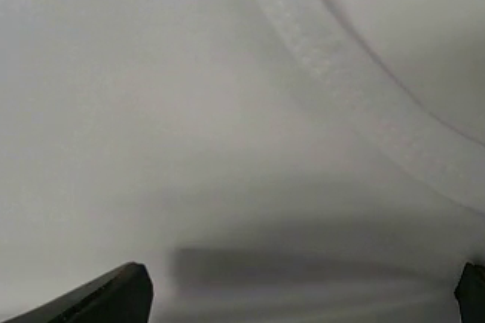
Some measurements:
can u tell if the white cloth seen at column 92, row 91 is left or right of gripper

Left for the white cloth seen at column 92, row 91.

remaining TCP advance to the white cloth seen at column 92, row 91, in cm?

I'd say 3.4cm.

